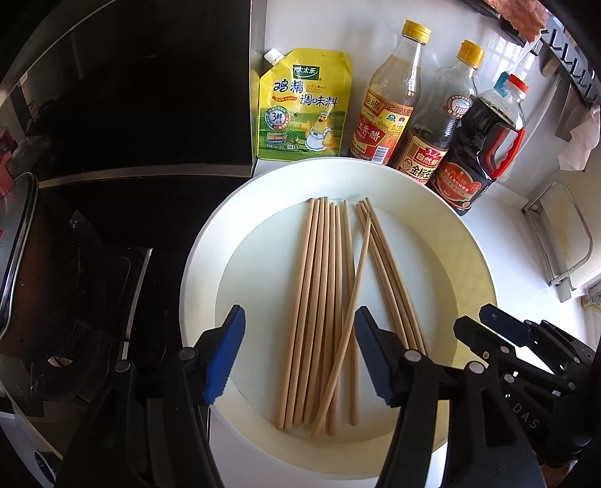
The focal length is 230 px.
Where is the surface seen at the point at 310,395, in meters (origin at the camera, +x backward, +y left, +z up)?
(-0.164, -0.009, -0.119)

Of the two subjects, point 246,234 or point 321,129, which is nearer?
point 246,234

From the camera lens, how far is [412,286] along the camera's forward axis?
0.227 meters

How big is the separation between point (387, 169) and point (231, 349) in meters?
0.230

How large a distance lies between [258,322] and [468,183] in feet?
1.087

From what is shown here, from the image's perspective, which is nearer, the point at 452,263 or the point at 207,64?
the point at 207,64

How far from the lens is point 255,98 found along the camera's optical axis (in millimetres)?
243

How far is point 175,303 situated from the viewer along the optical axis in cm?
21.6

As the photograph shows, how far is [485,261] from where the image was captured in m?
0.186

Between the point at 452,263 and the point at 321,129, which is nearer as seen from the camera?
the point at 452,263

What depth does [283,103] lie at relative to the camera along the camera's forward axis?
266mm

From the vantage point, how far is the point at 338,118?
0.934ft

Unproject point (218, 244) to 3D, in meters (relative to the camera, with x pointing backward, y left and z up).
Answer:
(-0.191, 0.071, 0.006)

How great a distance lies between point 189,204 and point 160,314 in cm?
14.8

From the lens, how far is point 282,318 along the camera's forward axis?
7.81 inches

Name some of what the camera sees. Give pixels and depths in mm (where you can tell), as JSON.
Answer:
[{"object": "metal rack", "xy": [564, 233]}, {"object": "black stove", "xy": [75, 300]}, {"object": "yellow seasoning pouch", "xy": [300, 109], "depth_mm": 276}, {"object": "wide cream dish", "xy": [469, 262], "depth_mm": 206}]

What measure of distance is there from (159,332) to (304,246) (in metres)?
0.178

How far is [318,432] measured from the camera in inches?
5.84
